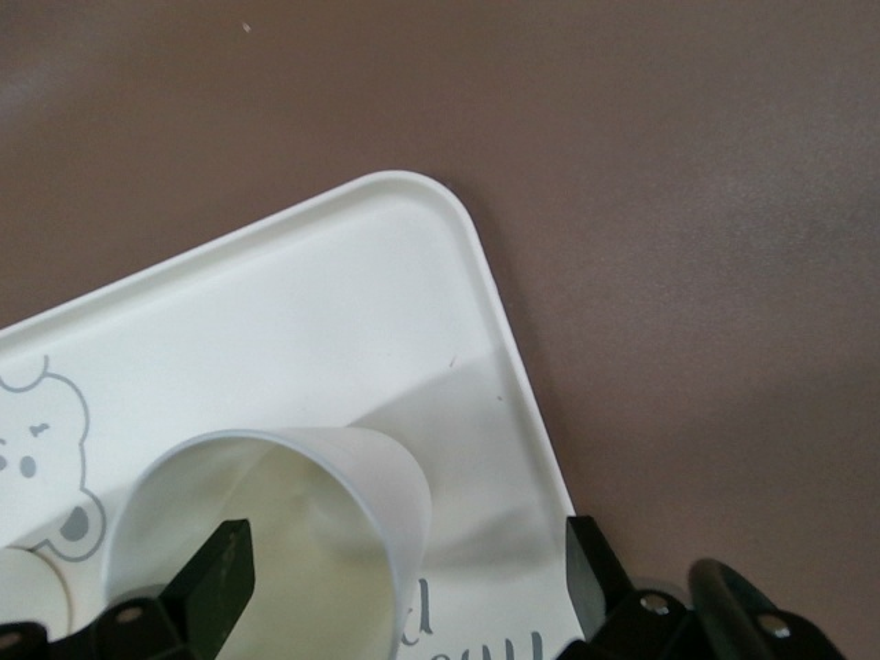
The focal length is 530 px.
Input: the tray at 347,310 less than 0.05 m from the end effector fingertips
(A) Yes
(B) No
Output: B
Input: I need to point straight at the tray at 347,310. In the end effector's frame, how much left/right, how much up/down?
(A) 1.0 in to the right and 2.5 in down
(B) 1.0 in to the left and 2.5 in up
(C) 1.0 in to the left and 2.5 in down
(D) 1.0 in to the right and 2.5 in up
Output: B
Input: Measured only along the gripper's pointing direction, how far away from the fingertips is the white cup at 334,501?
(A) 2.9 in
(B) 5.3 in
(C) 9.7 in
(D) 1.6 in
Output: D
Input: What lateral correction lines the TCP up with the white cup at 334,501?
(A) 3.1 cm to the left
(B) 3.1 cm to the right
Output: A
